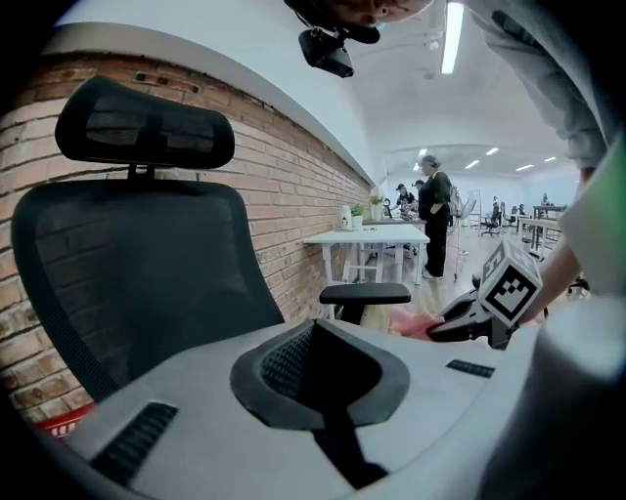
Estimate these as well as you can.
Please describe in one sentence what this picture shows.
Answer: A wide-angle view of a bright workspace shows a black mesh office chair close to the camera, a gripper bearing a black-and-white marker on the right, and people near tables in the background.
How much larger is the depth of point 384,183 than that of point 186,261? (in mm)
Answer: It's 3337 mm deeper.
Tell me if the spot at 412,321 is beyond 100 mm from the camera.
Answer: yes
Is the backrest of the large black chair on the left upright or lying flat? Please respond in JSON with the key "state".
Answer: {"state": "upright"}
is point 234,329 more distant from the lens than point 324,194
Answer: no
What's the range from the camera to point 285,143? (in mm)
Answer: 742 mm or so.
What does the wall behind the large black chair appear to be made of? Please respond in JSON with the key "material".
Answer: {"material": "brick"}
